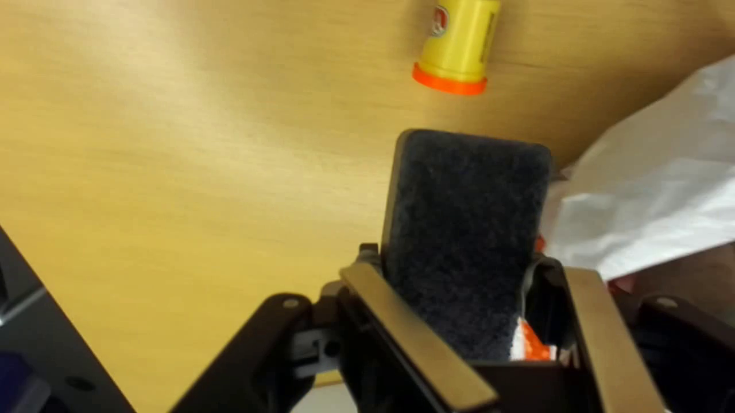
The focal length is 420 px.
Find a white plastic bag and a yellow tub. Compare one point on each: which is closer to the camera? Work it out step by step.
White plastic bag: at (654, 190), depth ≈ 21.5 cm
Yellow tub: at (459, 41), depth ≈ 25.7 cm
Compare the depths: 21.5 < 25.7
Closer: white plastic bag
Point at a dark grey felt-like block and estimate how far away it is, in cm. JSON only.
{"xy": [469, 217], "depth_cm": 14.1}
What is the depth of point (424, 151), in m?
0.137
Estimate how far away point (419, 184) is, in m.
0.138
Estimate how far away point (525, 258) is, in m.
0.146
